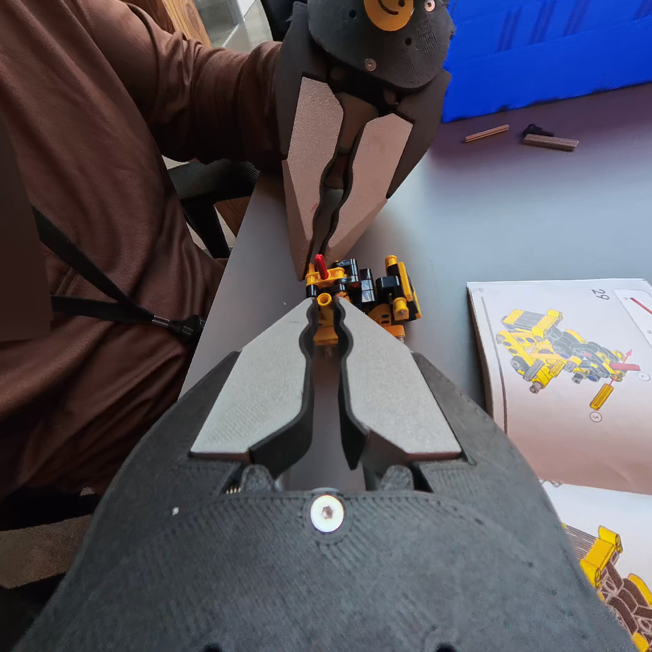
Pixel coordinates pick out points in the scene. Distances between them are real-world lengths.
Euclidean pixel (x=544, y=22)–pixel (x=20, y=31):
389 millimeters
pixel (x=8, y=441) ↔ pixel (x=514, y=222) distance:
425 millimeters
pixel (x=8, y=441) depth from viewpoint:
212 millimeters
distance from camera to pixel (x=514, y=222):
210 millimeters
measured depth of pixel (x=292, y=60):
138 millimeters
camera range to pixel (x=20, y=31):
196 millimeters
